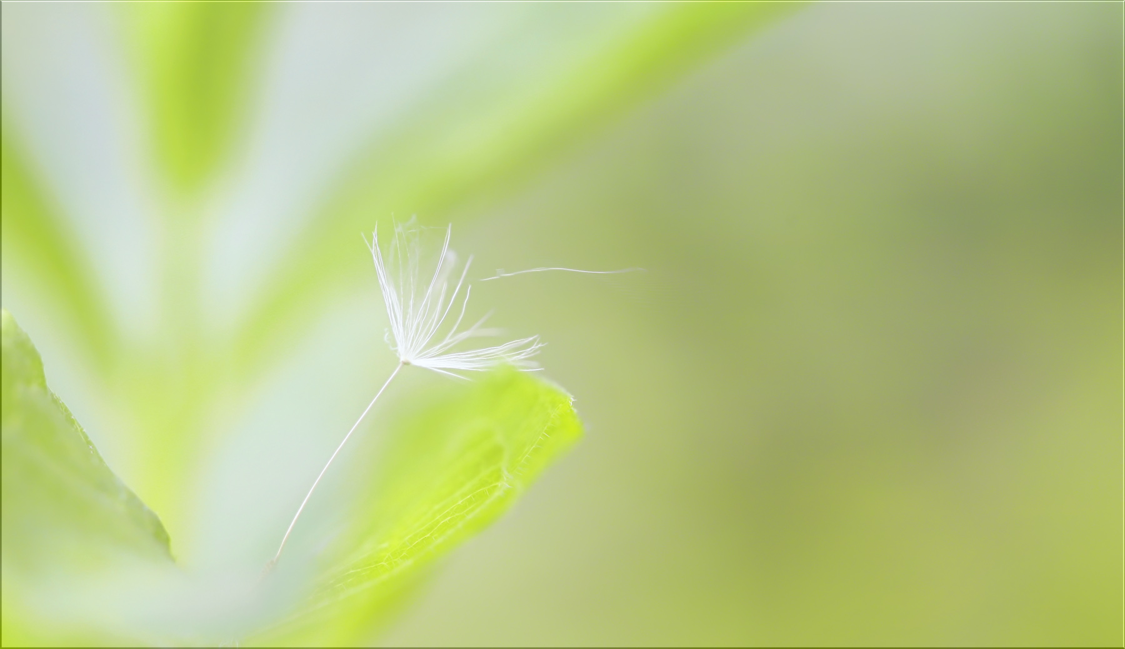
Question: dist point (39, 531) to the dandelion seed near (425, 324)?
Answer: 16 millimetres.

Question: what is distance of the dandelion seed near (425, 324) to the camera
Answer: 35 millimetres.

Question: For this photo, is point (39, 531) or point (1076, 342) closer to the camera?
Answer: Point (39, 531).

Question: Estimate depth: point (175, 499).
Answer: 42 millimetres.

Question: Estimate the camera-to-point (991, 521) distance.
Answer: 48 millimetres.

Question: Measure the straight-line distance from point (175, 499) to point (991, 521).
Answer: 43 millimetres.

